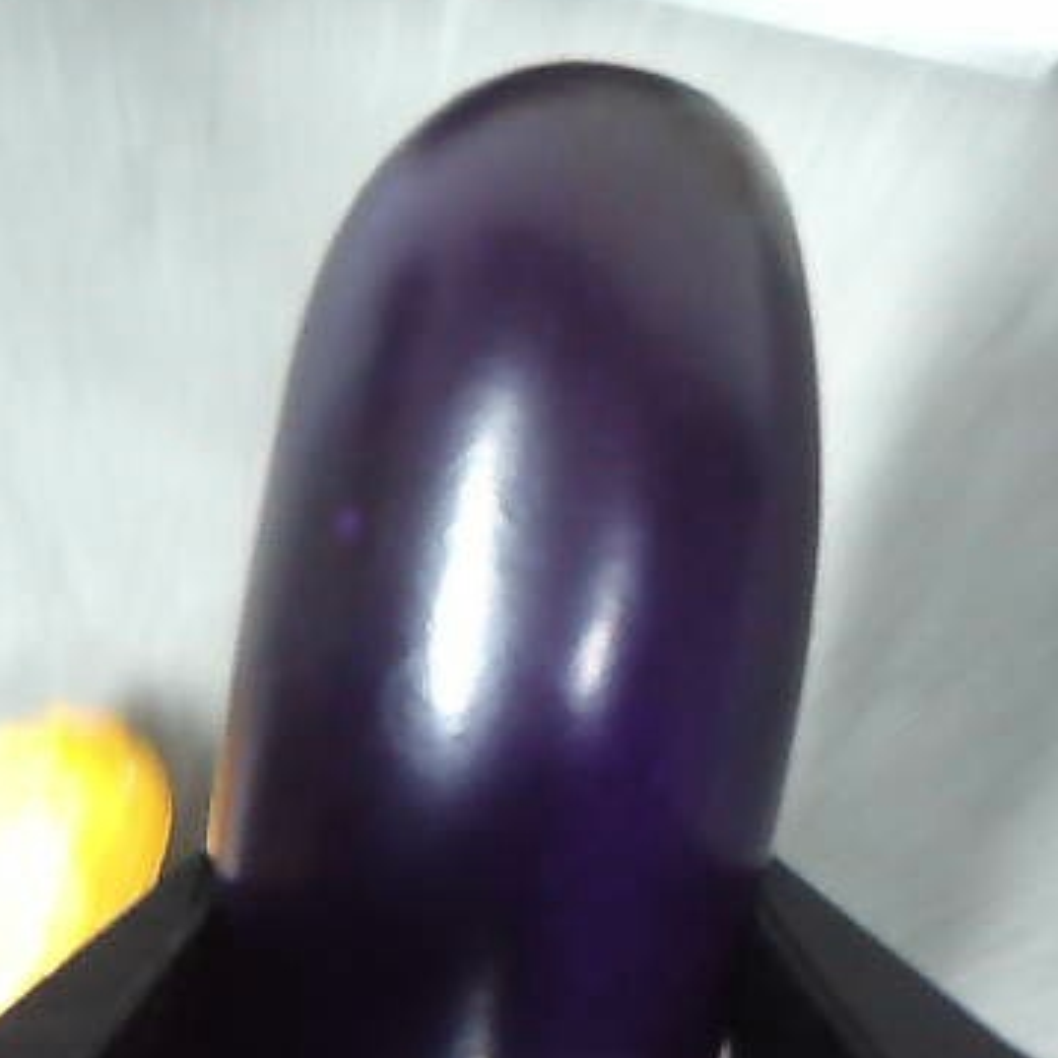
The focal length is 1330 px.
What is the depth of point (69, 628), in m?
0.304
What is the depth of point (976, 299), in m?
0.269
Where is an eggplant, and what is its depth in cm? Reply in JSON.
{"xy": [521, 651], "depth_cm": 8.5}
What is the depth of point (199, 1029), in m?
0.101
